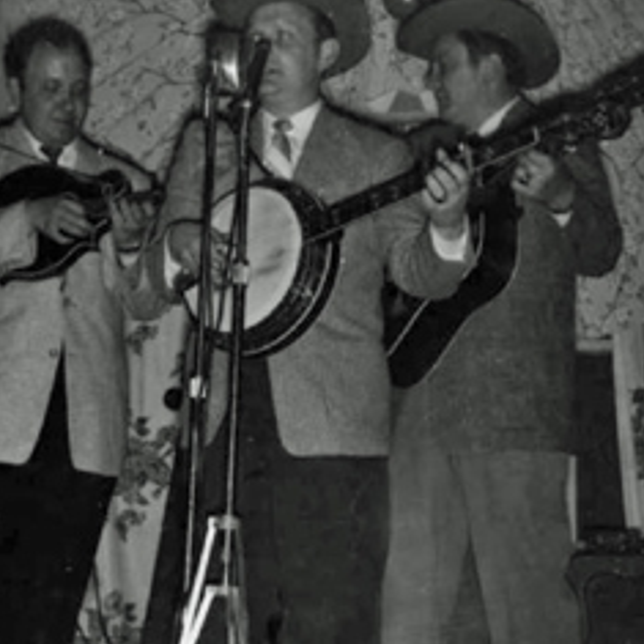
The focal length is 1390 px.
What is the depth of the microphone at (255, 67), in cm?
280.2
